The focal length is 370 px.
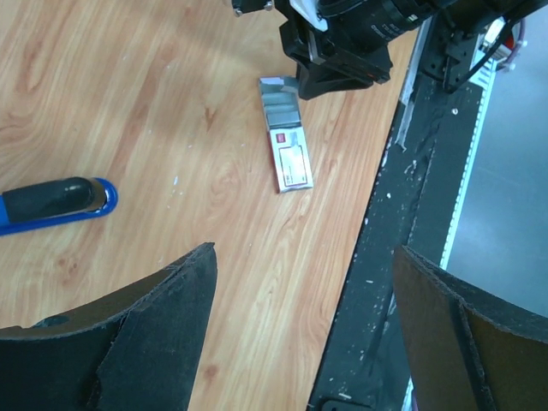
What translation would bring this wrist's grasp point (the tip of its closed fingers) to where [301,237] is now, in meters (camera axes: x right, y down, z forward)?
(0.020, 0.017, 0.264)

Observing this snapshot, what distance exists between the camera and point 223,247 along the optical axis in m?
0.392

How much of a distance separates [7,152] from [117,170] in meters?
0.090

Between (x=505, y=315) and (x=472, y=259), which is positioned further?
(x=472, y=259)

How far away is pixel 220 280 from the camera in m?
0.389

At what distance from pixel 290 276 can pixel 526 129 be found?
0.405 meters

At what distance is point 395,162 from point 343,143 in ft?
0.234

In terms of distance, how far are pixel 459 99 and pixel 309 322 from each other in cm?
34.7

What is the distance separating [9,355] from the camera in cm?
4.9

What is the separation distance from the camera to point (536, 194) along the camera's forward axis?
0.501m

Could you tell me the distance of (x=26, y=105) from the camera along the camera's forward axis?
353 mm

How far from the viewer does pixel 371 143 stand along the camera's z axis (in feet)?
1.445

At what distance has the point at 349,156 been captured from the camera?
1.419 ft

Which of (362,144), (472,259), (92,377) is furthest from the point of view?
(472,259)

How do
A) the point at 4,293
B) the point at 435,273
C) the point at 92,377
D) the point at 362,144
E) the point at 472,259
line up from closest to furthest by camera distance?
the point at 92,377 → the point at 435,273 → the point at 4,293 → the point at 362,144 → the point at 472,259

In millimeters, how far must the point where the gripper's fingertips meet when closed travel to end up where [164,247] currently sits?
259

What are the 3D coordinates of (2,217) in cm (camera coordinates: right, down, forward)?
(-20.7, 0.9, 30.1)

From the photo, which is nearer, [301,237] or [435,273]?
[435,273]

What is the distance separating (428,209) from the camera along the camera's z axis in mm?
452

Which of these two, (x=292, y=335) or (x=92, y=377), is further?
(x=292, y=335)

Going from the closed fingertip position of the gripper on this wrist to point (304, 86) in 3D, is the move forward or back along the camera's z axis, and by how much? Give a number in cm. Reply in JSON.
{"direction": "forward", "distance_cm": 18.6}

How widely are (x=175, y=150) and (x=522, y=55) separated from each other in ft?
1.659

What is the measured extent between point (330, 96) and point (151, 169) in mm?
215

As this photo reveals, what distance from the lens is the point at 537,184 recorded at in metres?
0.503

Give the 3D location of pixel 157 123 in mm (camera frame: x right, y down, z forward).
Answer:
(-115, -81, 381)

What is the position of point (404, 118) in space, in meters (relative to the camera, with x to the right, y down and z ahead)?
(0.164, -0.109, 0.452)

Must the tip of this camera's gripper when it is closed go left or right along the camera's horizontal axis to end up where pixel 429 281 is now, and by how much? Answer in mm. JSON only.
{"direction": "right", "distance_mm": 32}
